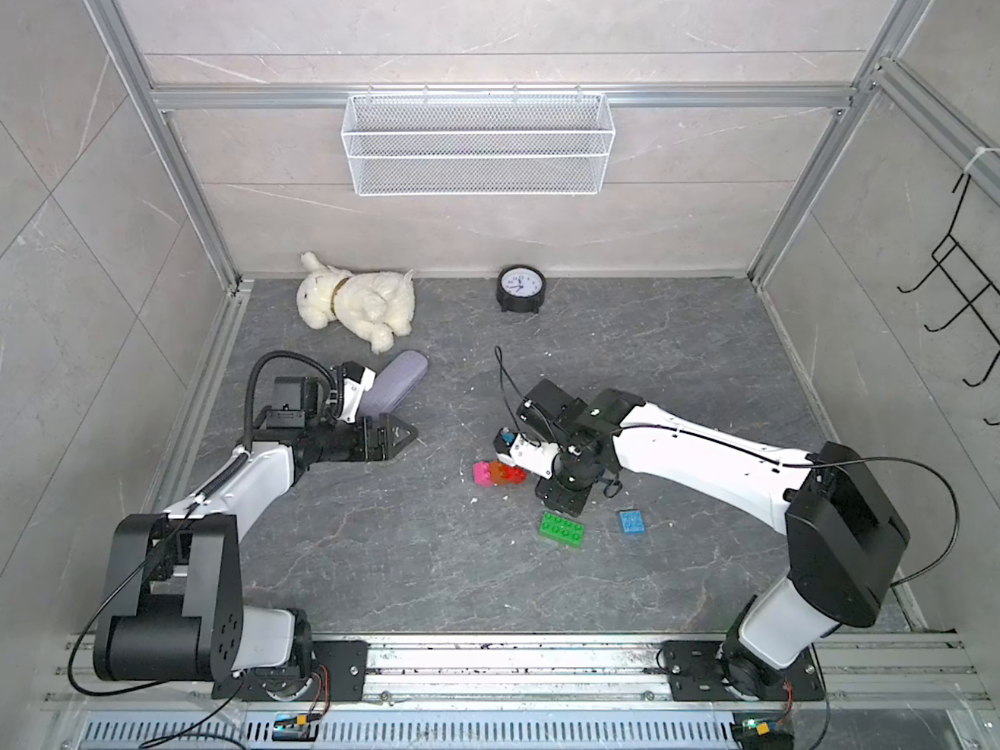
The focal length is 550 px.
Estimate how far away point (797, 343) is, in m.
1.167
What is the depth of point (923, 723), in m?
0.714
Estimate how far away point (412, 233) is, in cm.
118.6
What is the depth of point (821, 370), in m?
1.095
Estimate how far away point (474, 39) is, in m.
0.874
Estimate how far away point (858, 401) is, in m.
0.982
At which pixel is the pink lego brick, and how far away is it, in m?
(481, 473), 0.904 m
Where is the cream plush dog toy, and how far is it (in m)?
(376, 306), 1.032 m
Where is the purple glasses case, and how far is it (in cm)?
(393, 381), 101.9 cm
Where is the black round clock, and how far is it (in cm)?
(521, 288), 117.4 cm
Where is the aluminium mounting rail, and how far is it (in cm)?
(428, 693), 74.4 cm
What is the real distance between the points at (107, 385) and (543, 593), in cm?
73.5
